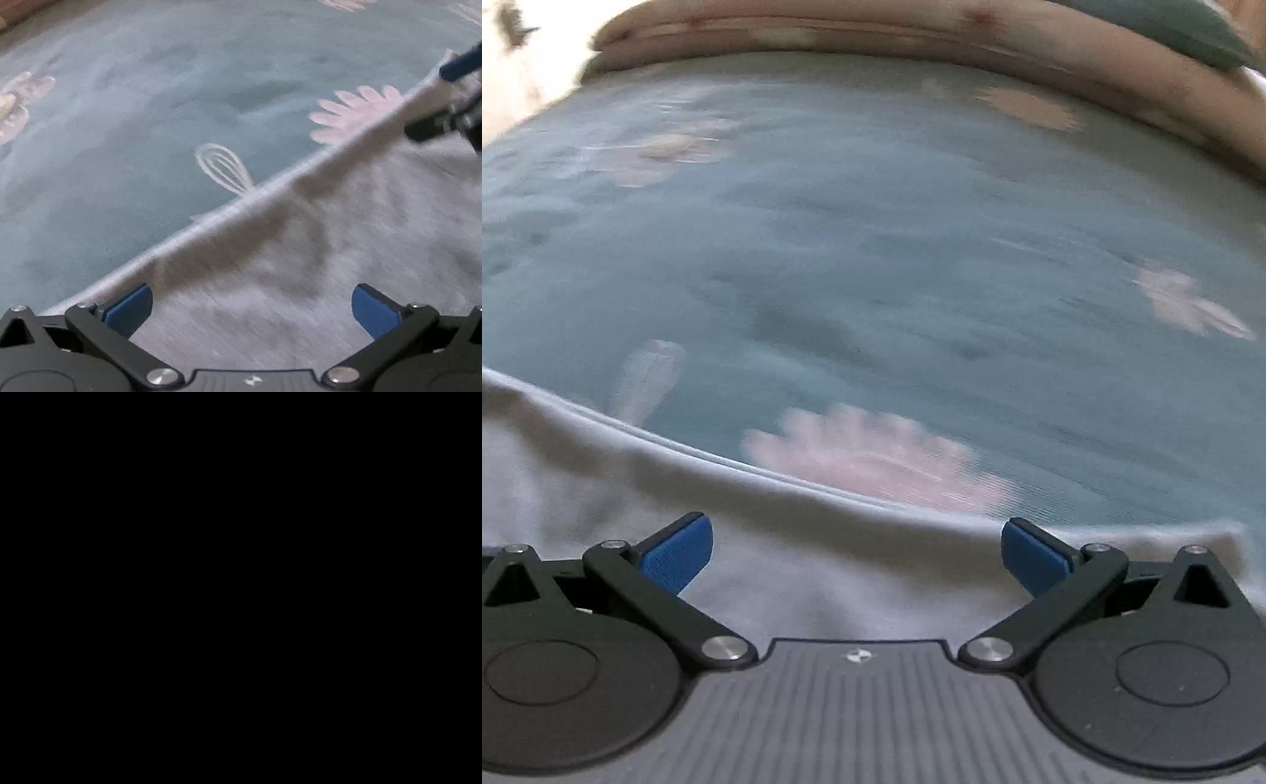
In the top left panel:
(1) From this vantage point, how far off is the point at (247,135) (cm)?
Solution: 24.3 centimetres
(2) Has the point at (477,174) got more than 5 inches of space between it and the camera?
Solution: yes
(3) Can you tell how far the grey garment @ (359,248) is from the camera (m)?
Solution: 0.184 metres
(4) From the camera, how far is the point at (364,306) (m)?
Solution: 0.119 metres
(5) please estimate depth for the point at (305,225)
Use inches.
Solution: 7.6 inches
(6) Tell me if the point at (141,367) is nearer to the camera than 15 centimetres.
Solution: yes
